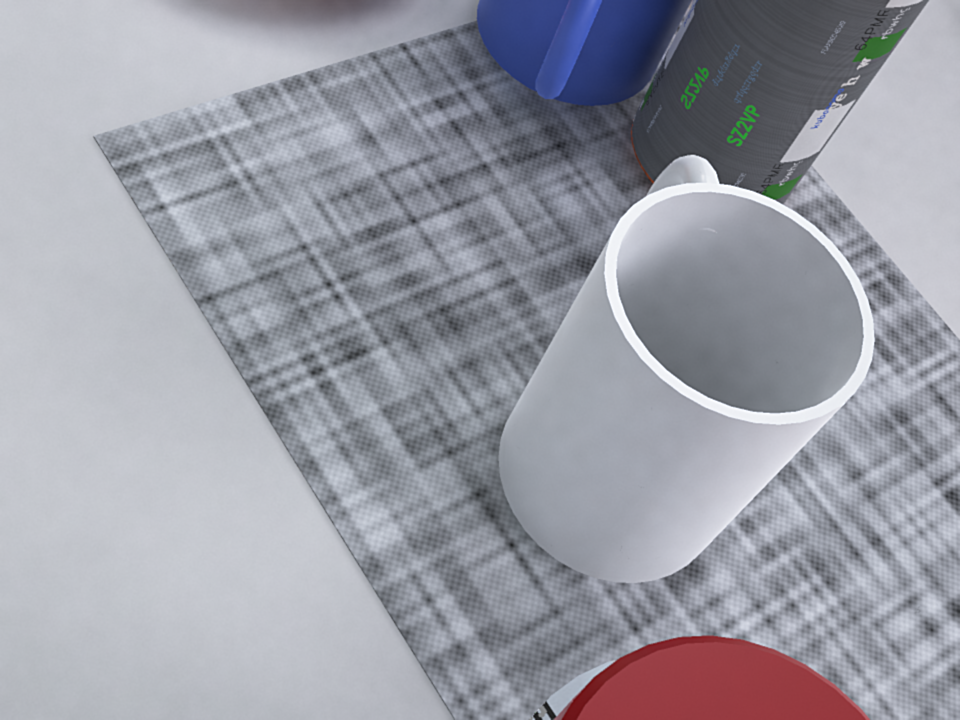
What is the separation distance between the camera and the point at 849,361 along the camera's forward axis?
1.174 ft

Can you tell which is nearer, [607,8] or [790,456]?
[790,456]

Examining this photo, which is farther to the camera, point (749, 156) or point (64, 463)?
point (749, 156)

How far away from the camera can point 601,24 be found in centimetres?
48.2

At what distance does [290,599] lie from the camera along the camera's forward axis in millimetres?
385

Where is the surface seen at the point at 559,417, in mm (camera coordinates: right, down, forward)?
(22, 16, 375)

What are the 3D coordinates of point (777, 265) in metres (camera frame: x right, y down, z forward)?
(0.084, -0.027, 0.384)

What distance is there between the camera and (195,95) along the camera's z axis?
1.550 feet

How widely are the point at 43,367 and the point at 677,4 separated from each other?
252 millimetres

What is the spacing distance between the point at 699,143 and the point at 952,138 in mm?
151

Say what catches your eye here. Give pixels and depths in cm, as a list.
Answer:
- mug [719, 327]: 41.3 cm

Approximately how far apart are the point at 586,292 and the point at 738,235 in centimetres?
5.4

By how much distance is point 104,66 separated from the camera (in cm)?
46.9

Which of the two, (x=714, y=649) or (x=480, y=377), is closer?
(x=714, y=649)

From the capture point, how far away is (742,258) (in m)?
0.389

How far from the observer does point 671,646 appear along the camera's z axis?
24.1 cm

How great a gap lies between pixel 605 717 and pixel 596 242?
27.4 cm

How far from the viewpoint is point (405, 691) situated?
1.246ft
